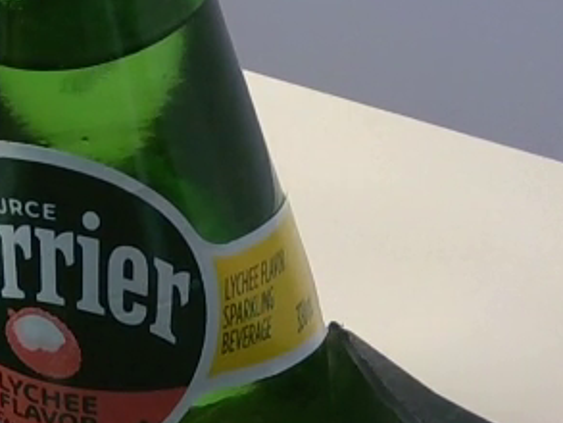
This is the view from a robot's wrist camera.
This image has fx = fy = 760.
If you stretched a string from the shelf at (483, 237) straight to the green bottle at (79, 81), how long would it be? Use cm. Just about 20.1 centimeters.
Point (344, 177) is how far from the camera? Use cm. Roughly 28.0 centimeters.
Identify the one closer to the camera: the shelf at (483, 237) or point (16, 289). Point (16, 289) is closer.
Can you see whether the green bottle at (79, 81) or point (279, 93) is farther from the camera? That would be point (279, 93).
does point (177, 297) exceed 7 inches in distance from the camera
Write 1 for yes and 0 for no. 0
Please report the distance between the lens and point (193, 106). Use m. It's about 0.085 meters away.
